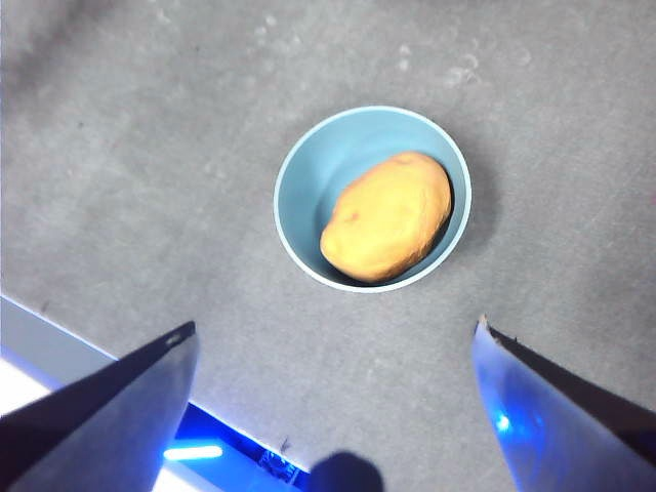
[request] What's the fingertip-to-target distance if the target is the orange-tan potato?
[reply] 0.151 m
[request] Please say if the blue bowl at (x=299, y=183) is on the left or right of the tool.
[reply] Left
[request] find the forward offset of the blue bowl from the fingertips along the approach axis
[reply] 0.190 m
